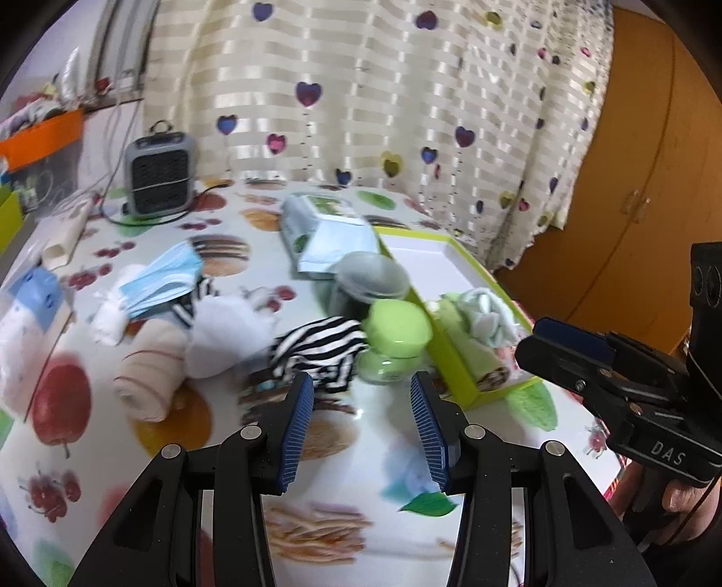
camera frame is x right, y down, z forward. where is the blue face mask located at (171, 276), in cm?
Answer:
(-14.9, -2.4, 18.2)
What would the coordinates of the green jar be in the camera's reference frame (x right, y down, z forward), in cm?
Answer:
(2.8, 1.5, 20.7)
